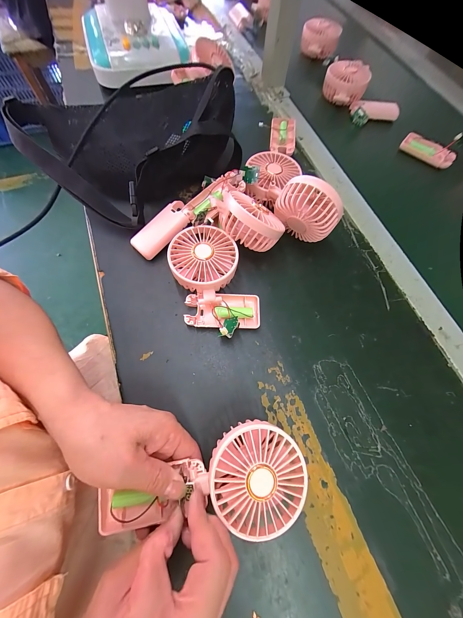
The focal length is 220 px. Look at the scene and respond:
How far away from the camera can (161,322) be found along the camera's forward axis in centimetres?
29.2

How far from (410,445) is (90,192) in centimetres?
51.6

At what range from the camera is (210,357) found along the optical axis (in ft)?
0.913

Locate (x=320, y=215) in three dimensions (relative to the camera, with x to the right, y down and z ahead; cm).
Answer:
(10.8, -11.4, 27.4)

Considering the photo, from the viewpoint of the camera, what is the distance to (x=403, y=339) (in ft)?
0.966

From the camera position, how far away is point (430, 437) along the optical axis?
0.257 meters

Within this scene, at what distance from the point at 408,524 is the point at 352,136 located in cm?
58.6

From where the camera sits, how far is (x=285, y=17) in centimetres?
37.3

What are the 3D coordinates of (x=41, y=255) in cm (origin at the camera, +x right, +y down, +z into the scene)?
(-93.9, -26.4, 111.2)

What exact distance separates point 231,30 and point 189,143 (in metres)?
0.415

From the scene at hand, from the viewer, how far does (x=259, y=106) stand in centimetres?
44.2

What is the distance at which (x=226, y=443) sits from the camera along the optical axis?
0.202m

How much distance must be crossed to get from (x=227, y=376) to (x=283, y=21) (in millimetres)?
582

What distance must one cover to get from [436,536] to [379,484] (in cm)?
6.4

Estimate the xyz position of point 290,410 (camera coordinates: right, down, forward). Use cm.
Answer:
(6.9, 11.8, 26.2)

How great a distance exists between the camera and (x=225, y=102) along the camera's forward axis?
1.000 feet

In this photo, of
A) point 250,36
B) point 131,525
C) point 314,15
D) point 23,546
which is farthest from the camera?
point 250,36

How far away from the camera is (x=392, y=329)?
29.9cm

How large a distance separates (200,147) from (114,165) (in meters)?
0.139

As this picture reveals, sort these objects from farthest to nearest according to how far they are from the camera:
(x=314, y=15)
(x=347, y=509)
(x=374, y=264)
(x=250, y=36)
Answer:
1. (x=250, y=36)
2. (x=314, y=15)
3. (x=374, y=264)
4. (x=347, y=509)

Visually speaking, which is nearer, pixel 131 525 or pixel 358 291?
pixel 131 525

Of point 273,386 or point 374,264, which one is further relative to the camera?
point 374,264

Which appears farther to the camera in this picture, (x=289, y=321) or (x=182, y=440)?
(x=289, y=321)
